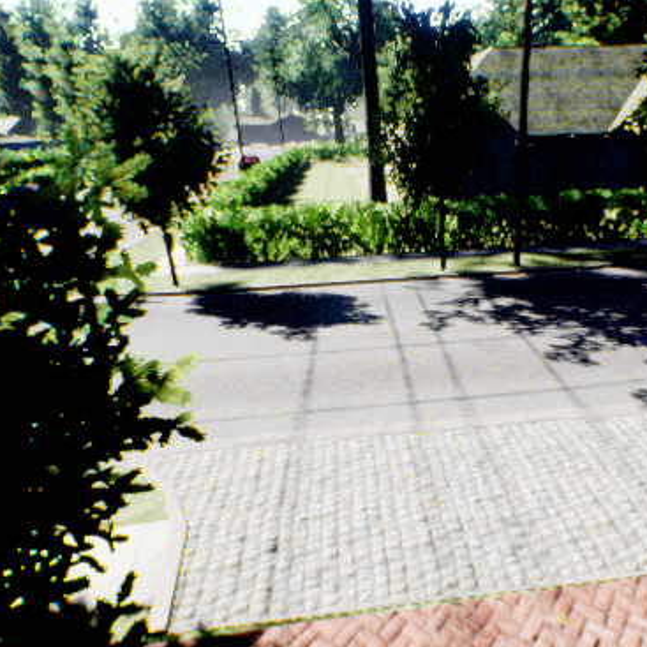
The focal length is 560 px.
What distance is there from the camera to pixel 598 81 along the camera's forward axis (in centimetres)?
2983

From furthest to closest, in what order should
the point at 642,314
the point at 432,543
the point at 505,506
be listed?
the point at 642,314 > the point at 505,506 > the point at 432,543

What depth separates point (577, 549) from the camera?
5621 mm

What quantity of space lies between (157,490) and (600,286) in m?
12.6

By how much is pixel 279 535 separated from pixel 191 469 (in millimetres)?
2110

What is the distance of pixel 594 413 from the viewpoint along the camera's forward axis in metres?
8.30

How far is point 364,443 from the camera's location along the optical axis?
8.25 meters

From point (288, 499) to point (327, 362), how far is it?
457cm

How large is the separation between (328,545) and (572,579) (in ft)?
8.73

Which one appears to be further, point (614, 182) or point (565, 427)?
point (614, 182)

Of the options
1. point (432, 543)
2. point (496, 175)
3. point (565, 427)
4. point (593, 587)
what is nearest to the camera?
point (593, 587)

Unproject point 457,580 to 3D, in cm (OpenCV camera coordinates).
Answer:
(137, 267, 547)

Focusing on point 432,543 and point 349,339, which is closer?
point 432,543

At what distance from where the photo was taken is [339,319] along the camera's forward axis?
13.9 m

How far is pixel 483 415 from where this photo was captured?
867cm

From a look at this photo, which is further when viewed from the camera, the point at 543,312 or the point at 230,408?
the point at 543,312

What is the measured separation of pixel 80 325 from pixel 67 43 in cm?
8702

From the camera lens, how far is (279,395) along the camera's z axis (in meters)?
10.2

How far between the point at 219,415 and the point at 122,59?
36.7 feet

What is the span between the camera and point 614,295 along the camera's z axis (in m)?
14.0

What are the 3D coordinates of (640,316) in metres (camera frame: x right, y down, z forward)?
(7.41, -0.18, 12.29)

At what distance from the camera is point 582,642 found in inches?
174

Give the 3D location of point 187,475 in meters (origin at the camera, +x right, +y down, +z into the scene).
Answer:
(-1.83, 2.11, 7.99)
